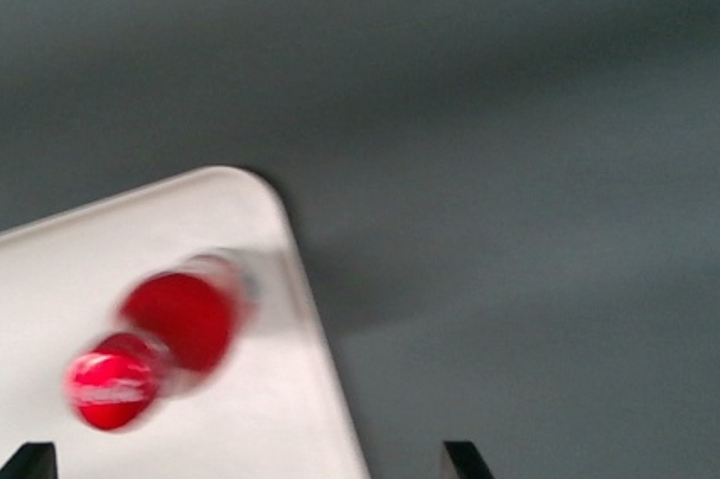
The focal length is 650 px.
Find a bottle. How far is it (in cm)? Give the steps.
Location: (179, 322)
Edges: (121, 300), (201, 380)
Size in the image = sqrt((201 - 121)^2 + (380 - 300)^2) = 113 px
Actual size: about 4.4 cm
Distance = focal length * actual size / size in the image = 650 * 4.4 / 113 = 25.3 cm
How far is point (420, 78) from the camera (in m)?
0.355
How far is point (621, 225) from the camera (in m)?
0.356
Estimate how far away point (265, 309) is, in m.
0.363
